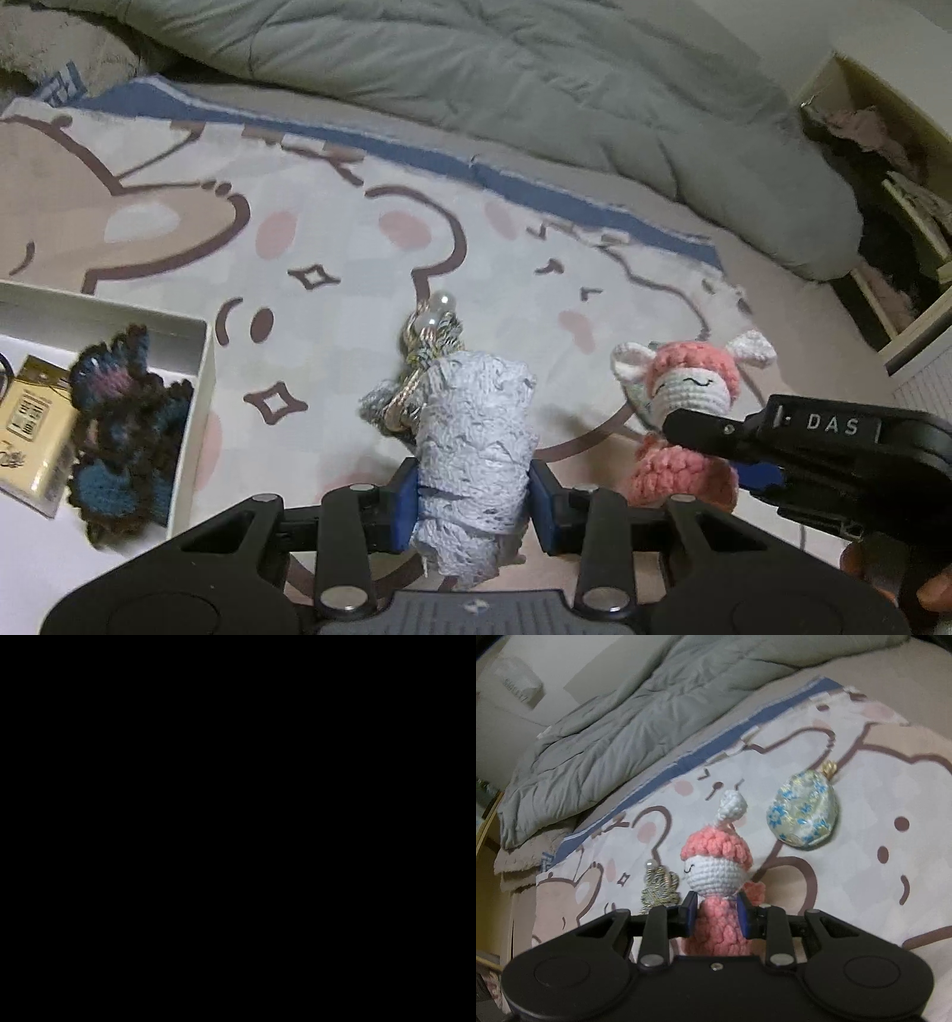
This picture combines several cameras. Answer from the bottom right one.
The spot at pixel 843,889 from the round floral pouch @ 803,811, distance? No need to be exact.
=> 9 cm
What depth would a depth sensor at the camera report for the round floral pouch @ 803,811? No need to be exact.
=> 23 cm
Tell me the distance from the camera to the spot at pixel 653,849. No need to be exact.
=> 35 cm
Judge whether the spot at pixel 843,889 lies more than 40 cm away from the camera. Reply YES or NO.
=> NO
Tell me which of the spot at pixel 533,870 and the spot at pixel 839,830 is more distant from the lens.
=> the spot at pixel 533,870
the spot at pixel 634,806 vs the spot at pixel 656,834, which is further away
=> the spot at pixel 634,806
